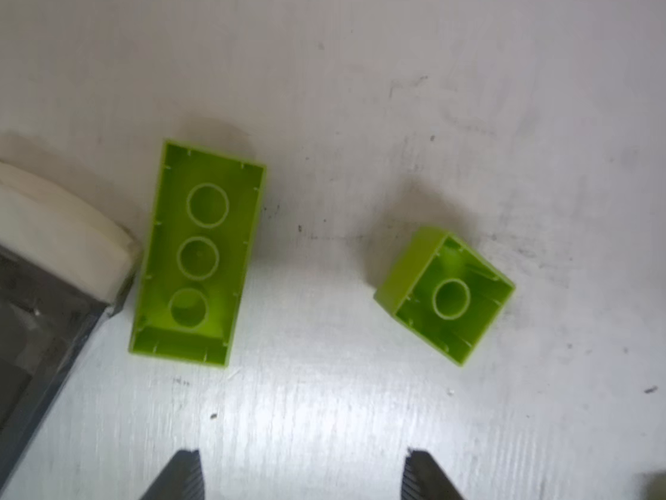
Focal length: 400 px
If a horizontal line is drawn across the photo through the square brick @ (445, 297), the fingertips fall below it.
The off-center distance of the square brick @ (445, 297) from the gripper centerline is 4.7 centimetres to the right.
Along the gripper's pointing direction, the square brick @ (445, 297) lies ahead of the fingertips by 4.9 centimetres.
